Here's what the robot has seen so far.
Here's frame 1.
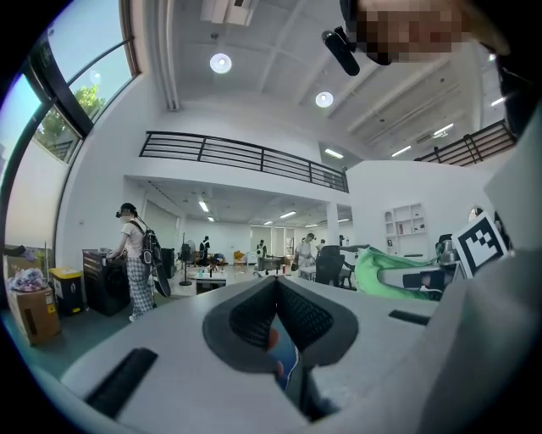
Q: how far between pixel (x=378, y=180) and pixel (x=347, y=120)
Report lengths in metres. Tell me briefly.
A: Estimated: 3.43 meters.
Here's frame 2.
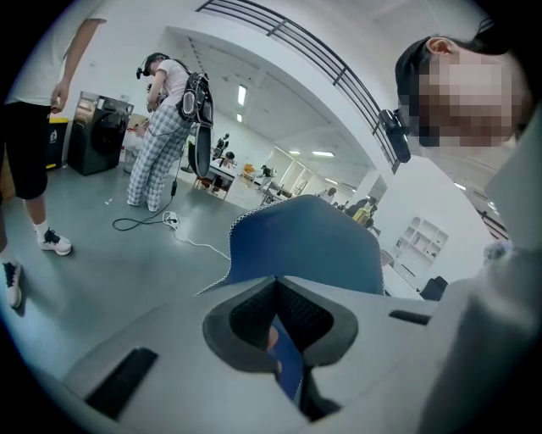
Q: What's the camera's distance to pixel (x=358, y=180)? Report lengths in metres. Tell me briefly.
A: About 4.58 meters.
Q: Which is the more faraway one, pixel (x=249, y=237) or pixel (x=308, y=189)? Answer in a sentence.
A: Pixel (x=308, y=189) is more distant.
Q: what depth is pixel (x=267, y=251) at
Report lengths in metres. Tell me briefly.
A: Approximately 0.33 meters.
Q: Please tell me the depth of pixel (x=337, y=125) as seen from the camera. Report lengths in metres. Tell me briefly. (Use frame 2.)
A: About 2.10 meters.
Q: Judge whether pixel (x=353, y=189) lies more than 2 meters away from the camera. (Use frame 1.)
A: yep
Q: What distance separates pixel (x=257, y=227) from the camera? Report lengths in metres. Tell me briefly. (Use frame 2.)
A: Somewhere near 0.33 meters.
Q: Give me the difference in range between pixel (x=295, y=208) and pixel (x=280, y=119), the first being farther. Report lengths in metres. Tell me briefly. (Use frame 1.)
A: Close to 1.32 meters.
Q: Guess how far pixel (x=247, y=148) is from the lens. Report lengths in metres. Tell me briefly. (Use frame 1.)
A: Approximately 3.02 meters.
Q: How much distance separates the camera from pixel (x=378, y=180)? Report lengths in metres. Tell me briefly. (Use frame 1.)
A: Roughly 2.85 meters from the viewpoint.
